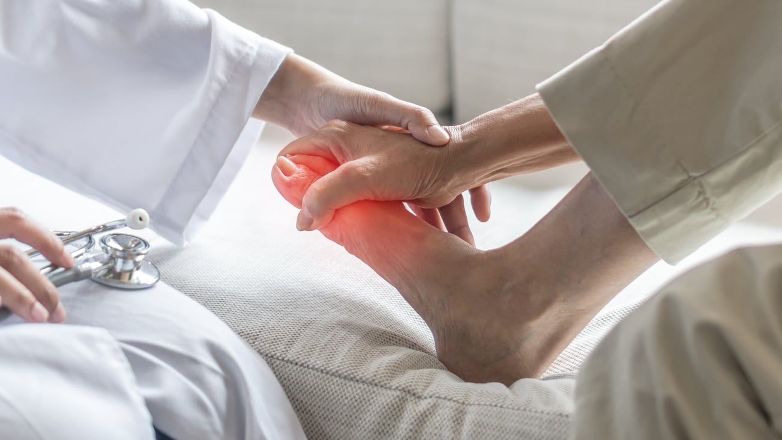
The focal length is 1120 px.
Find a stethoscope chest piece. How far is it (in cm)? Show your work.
Location: (127, 262)
Edges: (102, 237), (150, 287)
Apparent span = sqrt((150 - 102)^2 + (287 - 237)^2) = 69 px
True span: about 4.7 cm
Distance from the camera = focal length * true span / apparent span = 1120 * 4.7 / 69 = 76.3 cm
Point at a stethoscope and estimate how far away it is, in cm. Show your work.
Location: (109, 259)
Edges: (29, 255), (148, 251)
Apparent span = sqrt((148 - 29)^2 + (255 - 251)^2) = 119 px
True span: about 8.2 cm
Distance from the camera = focal length * true span / apparent span = 1120 * 8.2 / 119 = 77.2 cm
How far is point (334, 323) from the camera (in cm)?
80.8
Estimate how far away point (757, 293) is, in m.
0.59
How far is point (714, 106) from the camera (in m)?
0.73
